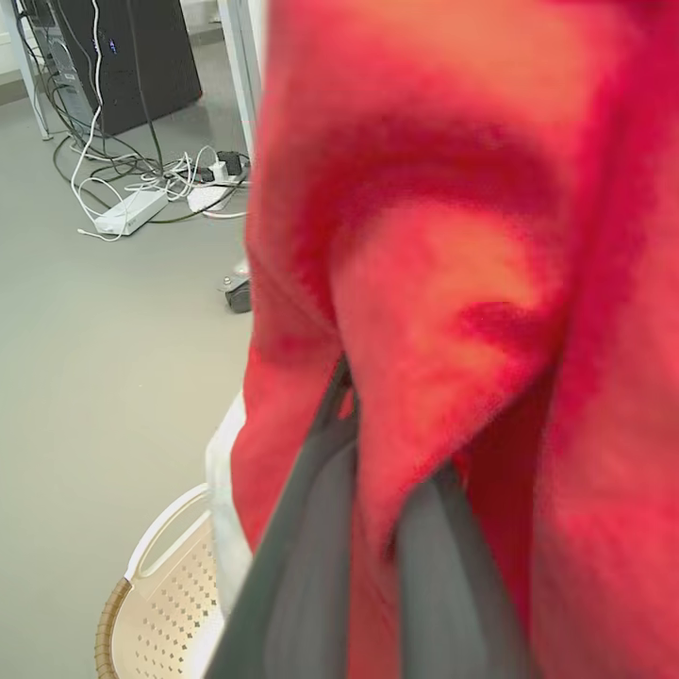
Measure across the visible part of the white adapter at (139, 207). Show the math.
Physical size ≈ 20.1 cm
Endpoints: (101, 233), (163, 191)
Size in pixels = √((163 - 101)² + (233 - 191)²) = 75 px
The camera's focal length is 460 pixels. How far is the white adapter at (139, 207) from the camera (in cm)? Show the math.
Depth = focal length · physical size / size in pixels = 460 · 20.1 / 75 = 123.3 cm
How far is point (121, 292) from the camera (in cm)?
95.3
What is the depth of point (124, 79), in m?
1.551
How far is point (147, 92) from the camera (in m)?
1.707
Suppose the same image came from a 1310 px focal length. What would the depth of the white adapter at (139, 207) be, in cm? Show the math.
Depth = focal length · physical size / size in pixels = 1310 · 20.1 / 75 = 351.1 cm
